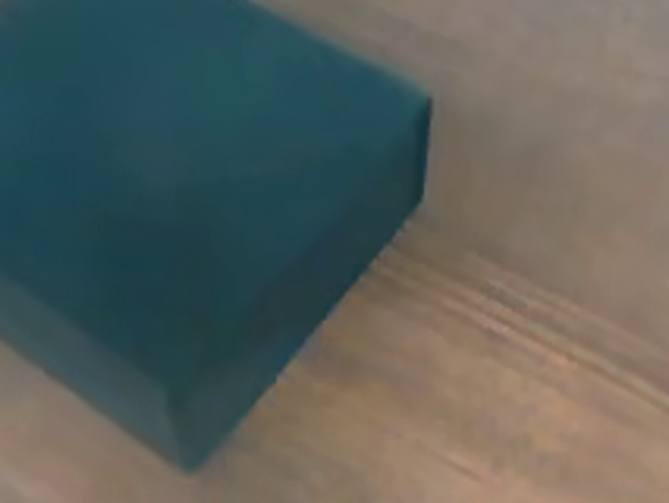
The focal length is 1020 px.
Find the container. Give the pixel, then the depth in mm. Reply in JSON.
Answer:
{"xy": [127, 183], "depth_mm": 432}

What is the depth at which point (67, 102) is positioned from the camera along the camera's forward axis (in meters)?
0.46

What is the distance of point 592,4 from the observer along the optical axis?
1.994 feet

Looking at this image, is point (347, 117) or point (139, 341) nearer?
point (139, 341)

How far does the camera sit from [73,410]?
1.537 ft

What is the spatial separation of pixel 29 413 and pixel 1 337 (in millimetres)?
40

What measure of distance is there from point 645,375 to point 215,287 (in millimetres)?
210

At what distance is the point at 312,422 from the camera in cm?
46.4

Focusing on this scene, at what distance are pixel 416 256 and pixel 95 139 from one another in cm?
16.7

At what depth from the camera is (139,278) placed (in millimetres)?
407

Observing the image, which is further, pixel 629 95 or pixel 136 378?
pixel 629 95

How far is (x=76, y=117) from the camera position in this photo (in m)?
0.45

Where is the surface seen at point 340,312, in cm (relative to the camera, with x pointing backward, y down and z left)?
(-49.4, 3.0, -0.3)

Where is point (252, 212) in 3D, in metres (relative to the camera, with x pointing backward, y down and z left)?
(-0.424, -0.016, 0.033)

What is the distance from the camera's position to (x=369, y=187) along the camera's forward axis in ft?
1.46

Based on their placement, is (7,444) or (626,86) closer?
(7,444)

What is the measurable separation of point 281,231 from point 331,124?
6.0 centimetres

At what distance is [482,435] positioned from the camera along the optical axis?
45.8 centimetres
